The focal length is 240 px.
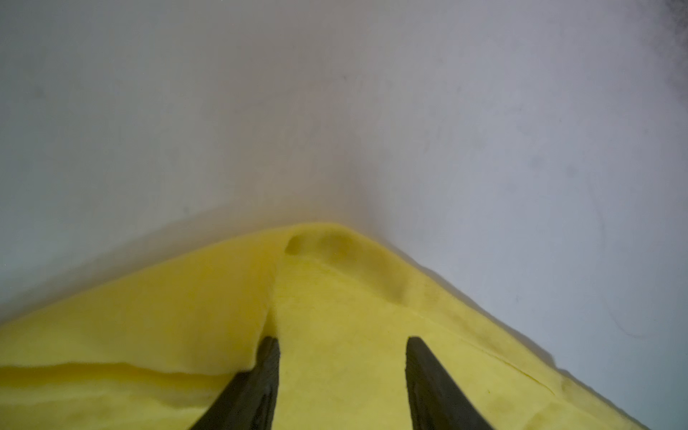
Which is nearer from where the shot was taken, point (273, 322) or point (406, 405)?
point (273, 322)

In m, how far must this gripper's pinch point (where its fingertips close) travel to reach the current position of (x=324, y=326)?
0.017

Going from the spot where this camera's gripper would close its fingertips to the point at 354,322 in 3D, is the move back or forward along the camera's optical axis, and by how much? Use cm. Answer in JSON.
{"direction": "forward", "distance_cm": 1.9}

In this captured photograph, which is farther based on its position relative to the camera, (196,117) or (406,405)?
(406,405)

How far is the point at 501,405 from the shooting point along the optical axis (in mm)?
154

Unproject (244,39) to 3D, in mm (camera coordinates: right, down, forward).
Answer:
(-31, -51, 75)

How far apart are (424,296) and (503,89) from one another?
9.3cm

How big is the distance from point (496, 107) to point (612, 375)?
0.743 ft

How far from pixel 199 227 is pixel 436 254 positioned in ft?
0.331

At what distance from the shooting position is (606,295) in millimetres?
156

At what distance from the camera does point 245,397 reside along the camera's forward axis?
6.5 cm

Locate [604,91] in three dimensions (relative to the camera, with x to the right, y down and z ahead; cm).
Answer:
(12.6, -5.5, 11.5)

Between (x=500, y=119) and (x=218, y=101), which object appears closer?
(x=218, y=101)

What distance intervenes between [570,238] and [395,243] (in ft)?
0.350

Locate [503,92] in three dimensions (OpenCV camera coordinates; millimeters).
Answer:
(68, -48, 102)

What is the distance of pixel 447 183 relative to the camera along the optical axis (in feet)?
0.347

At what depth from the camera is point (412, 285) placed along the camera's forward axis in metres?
0.113

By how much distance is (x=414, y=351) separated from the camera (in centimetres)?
8.5

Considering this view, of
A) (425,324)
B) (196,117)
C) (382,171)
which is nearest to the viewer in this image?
(196,117)

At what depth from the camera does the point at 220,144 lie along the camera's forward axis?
3.17 inches

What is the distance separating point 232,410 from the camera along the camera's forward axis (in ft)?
0.198

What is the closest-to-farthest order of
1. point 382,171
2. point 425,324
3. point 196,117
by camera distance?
point 196,117 < point 382,171 < point 425,324

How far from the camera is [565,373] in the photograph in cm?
16.5

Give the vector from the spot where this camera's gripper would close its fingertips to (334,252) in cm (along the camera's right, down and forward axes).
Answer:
(-0.3, -3.6, 0.5)

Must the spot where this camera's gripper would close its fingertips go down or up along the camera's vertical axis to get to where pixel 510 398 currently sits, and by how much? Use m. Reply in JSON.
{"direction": "down", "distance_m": 0.060}

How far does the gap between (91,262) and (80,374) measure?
0.038m

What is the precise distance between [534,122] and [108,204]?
170 mm
